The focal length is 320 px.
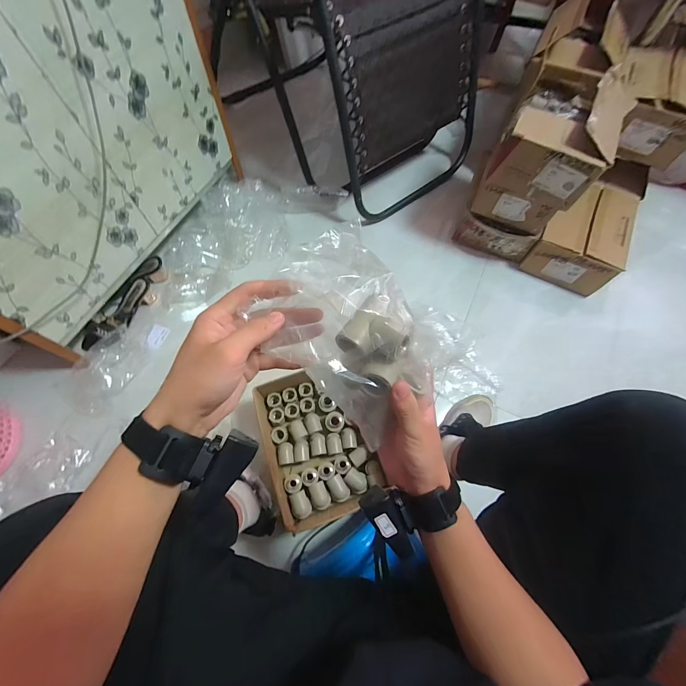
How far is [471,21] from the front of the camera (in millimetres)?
907

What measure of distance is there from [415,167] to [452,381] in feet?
2.752

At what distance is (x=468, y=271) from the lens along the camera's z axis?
102.8 cm

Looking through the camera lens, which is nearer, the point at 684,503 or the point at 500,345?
the point at 684,503

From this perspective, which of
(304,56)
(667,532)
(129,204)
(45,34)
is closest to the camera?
(667,532)

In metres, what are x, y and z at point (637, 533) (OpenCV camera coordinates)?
(0.293, 0.189, 0.319)

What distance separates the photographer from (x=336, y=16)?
28.00 inches

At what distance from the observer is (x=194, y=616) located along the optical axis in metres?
0.313

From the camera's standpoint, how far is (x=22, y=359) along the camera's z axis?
866mm

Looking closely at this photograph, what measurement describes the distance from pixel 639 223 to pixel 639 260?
0.531ft

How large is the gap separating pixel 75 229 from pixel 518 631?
3.138ft

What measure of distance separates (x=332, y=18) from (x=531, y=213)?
2.173 ft

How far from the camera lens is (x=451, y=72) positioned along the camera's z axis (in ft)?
3.179

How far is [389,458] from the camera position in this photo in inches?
13.64

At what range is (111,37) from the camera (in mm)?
607

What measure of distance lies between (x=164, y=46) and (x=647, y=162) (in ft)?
4.178

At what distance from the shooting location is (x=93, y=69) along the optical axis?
1.955ft

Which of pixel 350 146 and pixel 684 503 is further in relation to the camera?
pixel 350 146

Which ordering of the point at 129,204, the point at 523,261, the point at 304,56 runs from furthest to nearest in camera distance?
the point at 304,56
the point at 523,261
the point at 129,204

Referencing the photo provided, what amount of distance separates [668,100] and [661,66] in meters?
0.154

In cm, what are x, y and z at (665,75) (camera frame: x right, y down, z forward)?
(84.4, -70.0, 84.5)

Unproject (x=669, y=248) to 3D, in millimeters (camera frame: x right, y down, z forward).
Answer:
(1366, -393, 1349)

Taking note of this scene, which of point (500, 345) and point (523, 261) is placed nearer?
point (500, 345)
